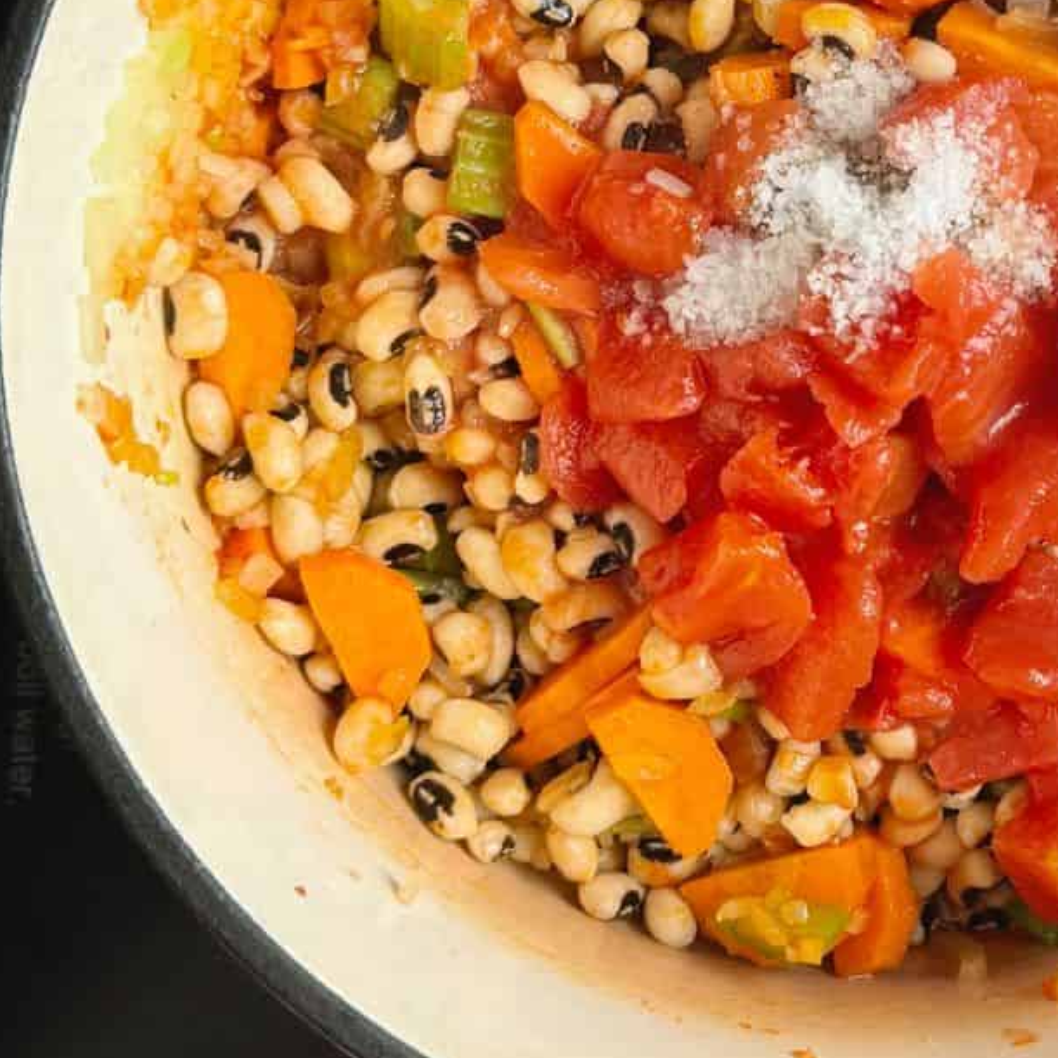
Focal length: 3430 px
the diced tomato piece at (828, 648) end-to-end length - 2.5 cm
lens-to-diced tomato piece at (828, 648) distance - 45.3 cm
